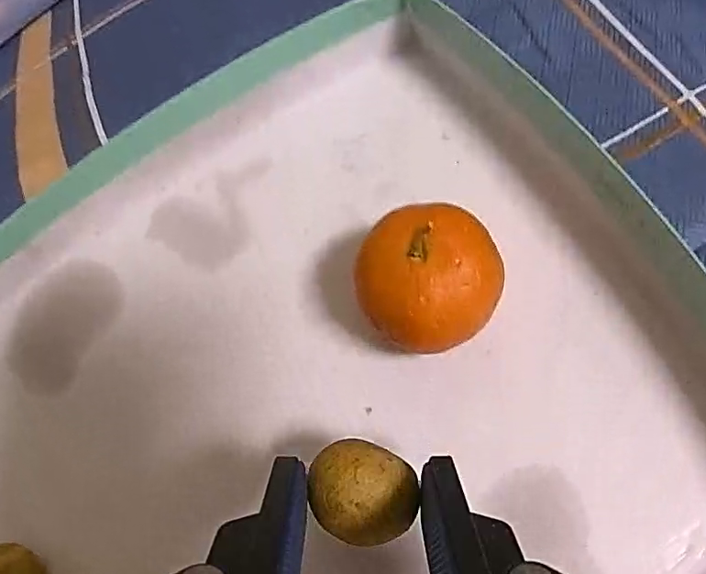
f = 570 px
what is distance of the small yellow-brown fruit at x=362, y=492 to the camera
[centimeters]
11.5 cm
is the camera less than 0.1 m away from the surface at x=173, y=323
no
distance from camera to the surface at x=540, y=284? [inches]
6.3 in
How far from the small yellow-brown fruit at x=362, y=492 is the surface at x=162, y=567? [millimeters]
80 mm
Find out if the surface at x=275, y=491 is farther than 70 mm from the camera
yes
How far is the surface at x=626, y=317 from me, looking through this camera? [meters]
0.148 m
